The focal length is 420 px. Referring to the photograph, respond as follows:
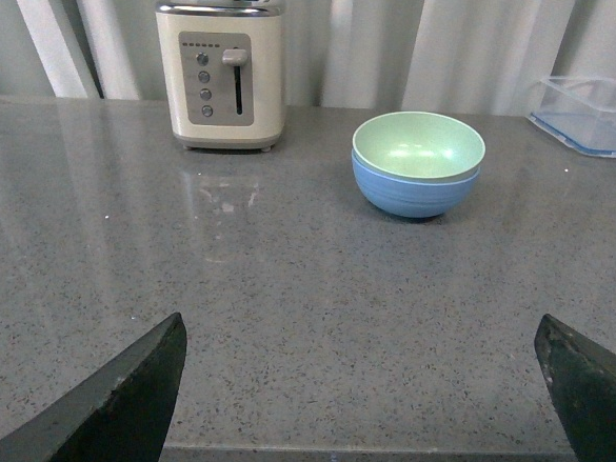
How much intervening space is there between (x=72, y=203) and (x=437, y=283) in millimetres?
383

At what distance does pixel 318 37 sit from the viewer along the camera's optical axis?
2.438 ft

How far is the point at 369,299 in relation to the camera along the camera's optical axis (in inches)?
13.02

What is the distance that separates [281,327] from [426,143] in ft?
0.979

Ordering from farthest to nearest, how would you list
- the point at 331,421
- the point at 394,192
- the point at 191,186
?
the point at 191,186 → the point at 394,192 → the point at 331,421

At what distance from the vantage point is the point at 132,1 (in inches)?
28.49

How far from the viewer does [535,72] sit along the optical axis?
73.7 centimetres

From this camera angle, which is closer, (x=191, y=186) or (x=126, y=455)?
(x=126, y=455)

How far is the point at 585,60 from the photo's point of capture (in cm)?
73.1

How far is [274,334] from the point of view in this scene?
0.974 feet

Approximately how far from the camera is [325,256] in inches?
14.99

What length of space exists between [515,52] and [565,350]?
0.781 meters

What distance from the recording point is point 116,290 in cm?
33.3

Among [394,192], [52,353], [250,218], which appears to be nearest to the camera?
[52,353]

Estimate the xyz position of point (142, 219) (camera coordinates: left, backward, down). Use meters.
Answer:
(0.167, -0.429, -0.012)

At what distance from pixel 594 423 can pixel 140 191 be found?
481mm

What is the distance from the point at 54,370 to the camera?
26.4 cm

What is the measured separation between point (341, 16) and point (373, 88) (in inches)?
5.29

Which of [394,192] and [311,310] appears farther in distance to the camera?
[394,192]

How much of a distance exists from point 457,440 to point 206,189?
0.365 m

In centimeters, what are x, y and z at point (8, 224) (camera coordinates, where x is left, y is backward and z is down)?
(29.3, -41.5, -0.6)

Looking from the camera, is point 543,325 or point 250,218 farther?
point 250,218

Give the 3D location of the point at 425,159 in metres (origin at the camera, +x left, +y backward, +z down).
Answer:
(-0.139, -0.492, -0.084)
